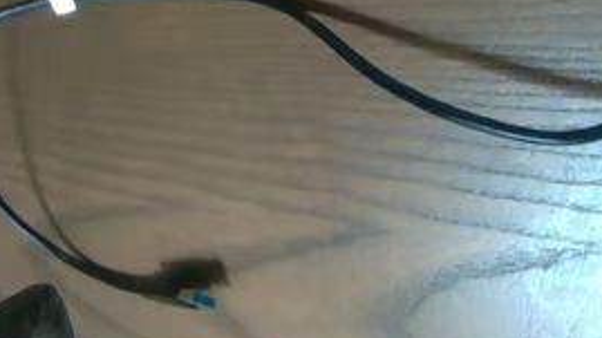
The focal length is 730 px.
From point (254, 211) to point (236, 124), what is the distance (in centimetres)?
3.7

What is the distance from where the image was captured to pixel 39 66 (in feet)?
1.17

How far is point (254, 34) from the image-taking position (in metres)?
0.28

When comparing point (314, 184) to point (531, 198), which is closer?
point (531, 198)

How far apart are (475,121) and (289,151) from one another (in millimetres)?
80

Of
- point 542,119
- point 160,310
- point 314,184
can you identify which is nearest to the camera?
point 542,119

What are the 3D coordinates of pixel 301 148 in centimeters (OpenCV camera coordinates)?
(0.1, -0.8, 28.3)

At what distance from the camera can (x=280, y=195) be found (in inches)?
11.68

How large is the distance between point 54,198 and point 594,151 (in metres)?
0.27

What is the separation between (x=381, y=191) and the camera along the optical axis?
26.7 cm

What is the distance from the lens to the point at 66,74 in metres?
0.35

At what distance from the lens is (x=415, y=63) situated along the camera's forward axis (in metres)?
0.24

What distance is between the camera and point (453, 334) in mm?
268

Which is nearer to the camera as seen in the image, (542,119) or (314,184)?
(542,119)

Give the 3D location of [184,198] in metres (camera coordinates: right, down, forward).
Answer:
(-0.048, 0.012, 0.329)

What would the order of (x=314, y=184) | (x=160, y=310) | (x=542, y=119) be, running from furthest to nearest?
1. (x=160, y=310)
2. (x=314, y=184)
3. (x=542, y=119)

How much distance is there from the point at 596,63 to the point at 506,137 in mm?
39

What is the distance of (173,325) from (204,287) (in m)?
0.03

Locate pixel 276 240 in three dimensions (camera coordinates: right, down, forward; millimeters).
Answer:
(-8, 28, 305)

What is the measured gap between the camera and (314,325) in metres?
0.31

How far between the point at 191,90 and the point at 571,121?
0.516 ft

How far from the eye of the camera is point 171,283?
35.1cm
